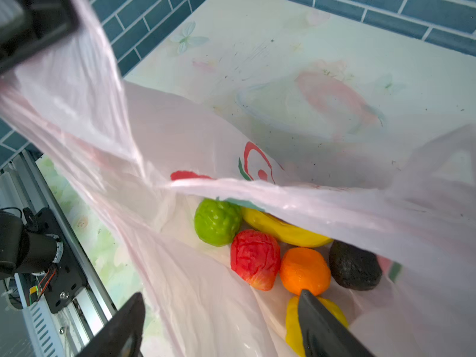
### which way to nudge the arm for the orange at column 305, row 270, left or right
(1) right
(2) left
1

### Is the dark rough avocado at column 354, row 267 less than 3.7 in away from the gripper tips or not?
(1) Yes
(2) No
2

### How far do I shift left or right to line up with the bumpy green round fruit at column 217, row 214? Give it in inches.
0.1 in to the right

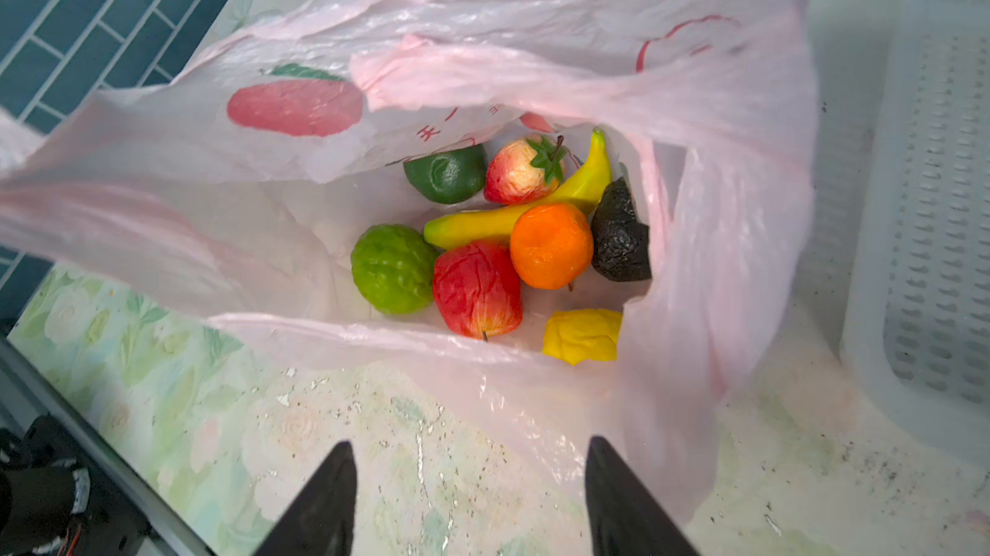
### which way to nudge the arm for the orange at column 550, row 235, left or right
(1) right
(2) left
1

### Is the bright green fruit at column 394, row 258 less than 5 in away from the gripper tips or not?
(1) No
(2) Yes
1

